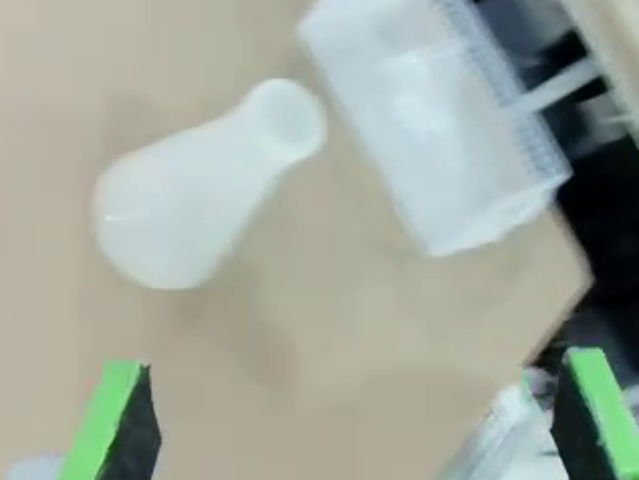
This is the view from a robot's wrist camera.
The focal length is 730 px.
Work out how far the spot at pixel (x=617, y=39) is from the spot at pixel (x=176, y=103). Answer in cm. around 141.8cm
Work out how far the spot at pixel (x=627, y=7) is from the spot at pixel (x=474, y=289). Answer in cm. around 142.6cm
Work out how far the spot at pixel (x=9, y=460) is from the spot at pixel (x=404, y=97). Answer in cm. around 54.5cm
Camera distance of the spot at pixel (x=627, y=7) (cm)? around 178.5cm
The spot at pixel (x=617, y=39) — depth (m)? around 1.639m
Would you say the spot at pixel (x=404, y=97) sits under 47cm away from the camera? no
